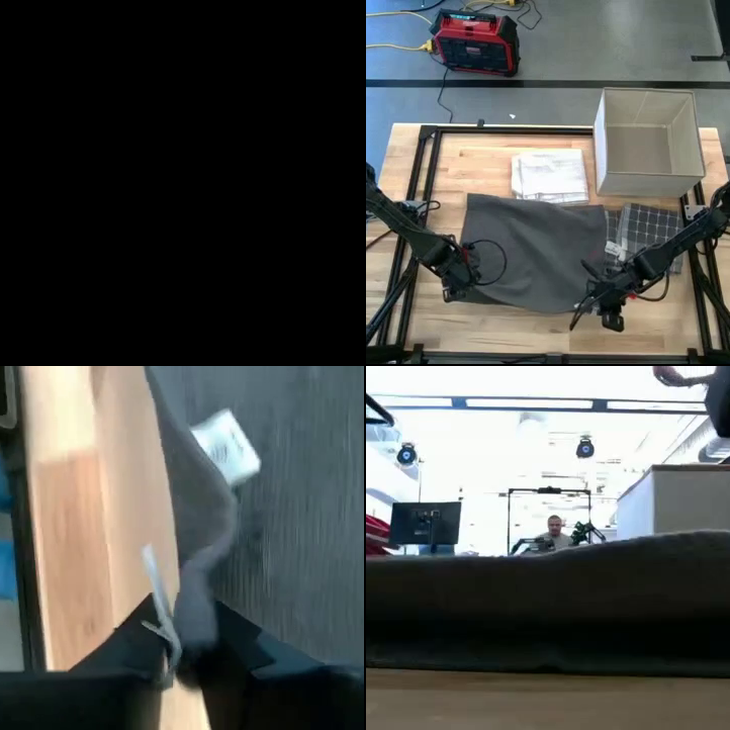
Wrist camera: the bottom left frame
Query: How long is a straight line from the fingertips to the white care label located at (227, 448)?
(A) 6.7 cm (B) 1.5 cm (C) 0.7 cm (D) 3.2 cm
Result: A
